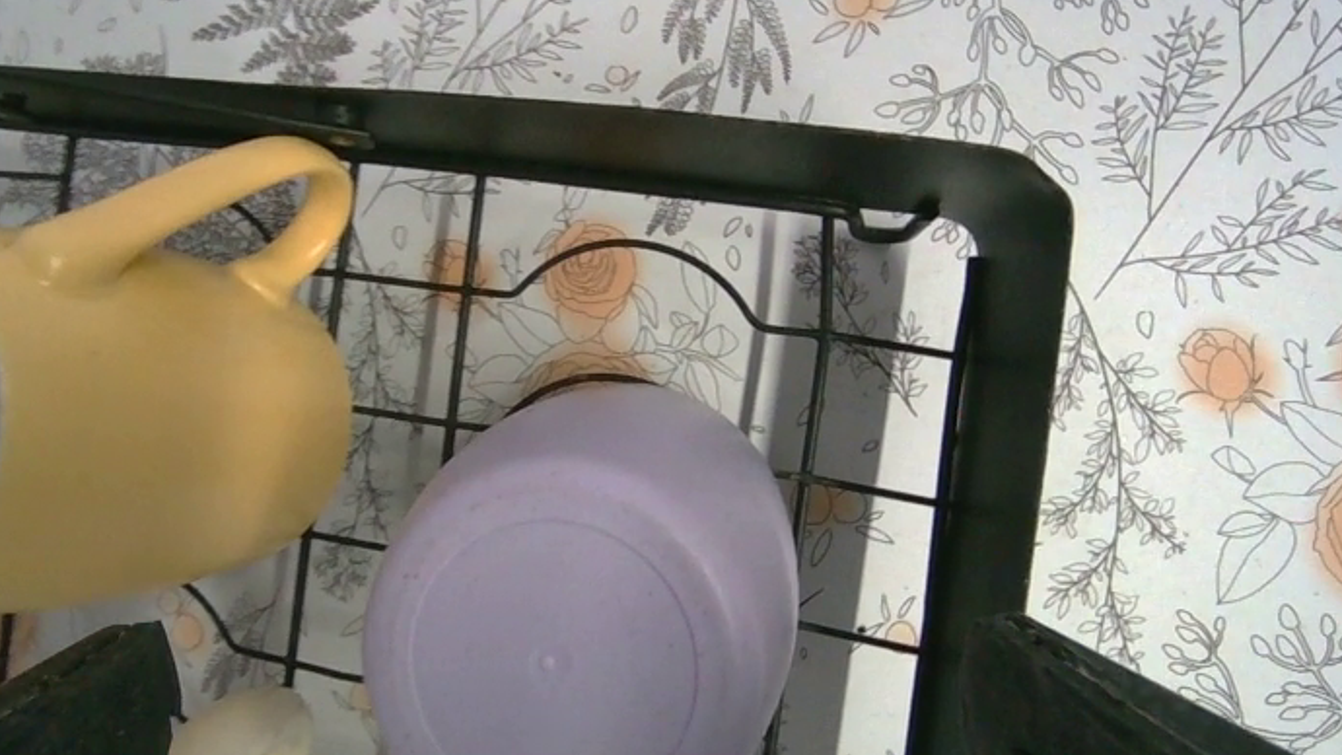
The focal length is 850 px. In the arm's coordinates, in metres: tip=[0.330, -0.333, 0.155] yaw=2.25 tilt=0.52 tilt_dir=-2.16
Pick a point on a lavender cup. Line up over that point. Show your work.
Lavender cup: at (586, 602)
Where the gripper would land: (578, 638)
Error right in the image ≈ 0.001 m
Error up in the image ≈ 0.004 m
Image right, in the arm's axes = (cos(yaw), sin(yaw)) = (cos(2.25), sin(2.25)) = (-0.628, 0.778)
Image up, in the arm's axes = (-sin(yaw), cos(yaw)) = (-0.778, -0.628)
Move = error right × image right + error up × image up = 0.001 × (-0.628, 0.778) + 0.004 × (-0.778, -0.628) = (-0.004, -0.002) m
Goal = tip + move = (0.330, -0.333) + (-0.004, -0.002) = (0.326, -0.335) m
Distance to move = √((-0.004)² + (-0.002)²) = 0.004 m
Already lined up (within 0.02 m)? 0.004 < 0.02, so yes
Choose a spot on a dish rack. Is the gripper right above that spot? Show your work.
Dish rack: at (866, 187)
Where the gripper would land: (578, 638)
Error right in the image ≈ 0.053 m
Error up in the image ≈ 0.079 m
Image right, in the arm's axes = (cos(yaw), sin(yaw)) = (cos(2.25), sin(2.25)) = (-0.628, 0.778)
Image up, in the arm's axes = (-sin(yaw), cos(yaw)) = (-0.778, -0.628)
Move = error right × image right + error up × image up = 0.053 × (-0.628, 0.778) + 0.079 × (-0.778, -0.628) = (-0.095, -0.008) m
Goal = tip + move = (0.330, -0.333) + (-0.095, -0.008) = (0.235, -0.341) m
Distance to move = √((-0.095)² + (-0.008)²) = 0.095 m
Lined up (within 0.02 m)? 0.095 ≥ 0.02, so no
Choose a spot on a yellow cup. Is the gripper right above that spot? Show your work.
Yellow cup: at (35, 403)
Where the gripper would land: (578, 638)
Error right in the image ≈ -0.086 m
Error up in the image ≈ 0.031 m
Image right, in the arm's axes = (cos(yaw), sin(yaw)) = (cos(2.25), sin(2.25)) = (-0.628, 0.778)
Image up, in the arm's axes = (-sin(yaw), cos(yaw)) = (-0.778, -0.628)
Move = error right × image right + error up × image up = -0.086 × (-0.628, 0.778) + 0.031 × (-0.778, -0.628) = (0.030, -0.086) m
Goal = tip + move = (0.330, -0.333) + (0.030, -0.086) = (0.360, -0.419) m
Distance to move = √(0.030² + (-0.086)²) = 0.091 m
Lined up (within 0.02 m)? 0.091 ≥ 0.02, so no
